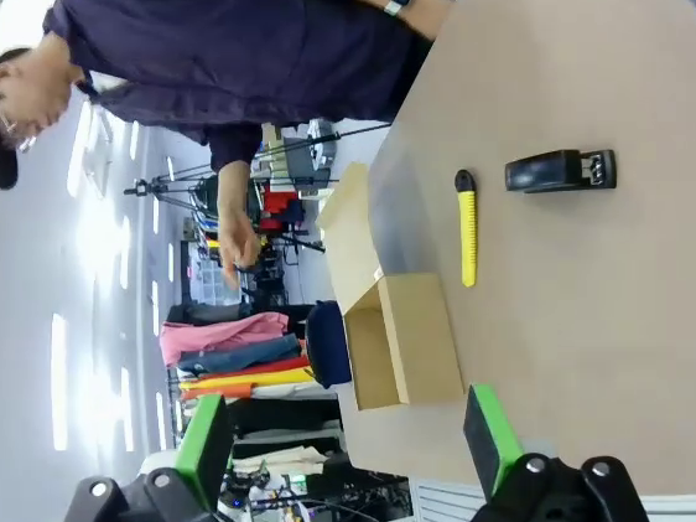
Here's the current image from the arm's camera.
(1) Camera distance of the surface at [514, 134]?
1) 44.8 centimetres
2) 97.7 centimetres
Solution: 1
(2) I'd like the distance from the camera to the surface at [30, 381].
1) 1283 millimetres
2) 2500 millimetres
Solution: 2
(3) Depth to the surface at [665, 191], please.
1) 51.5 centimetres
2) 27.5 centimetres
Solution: 2
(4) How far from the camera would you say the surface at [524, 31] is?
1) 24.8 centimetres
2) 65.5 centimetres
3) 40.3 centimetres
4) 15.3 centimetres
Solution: 3
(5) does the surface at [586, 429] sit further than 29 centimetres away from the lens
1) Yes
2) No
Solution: 1
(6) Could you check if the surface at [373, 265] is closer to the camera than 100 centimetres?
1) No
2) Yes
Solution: 2
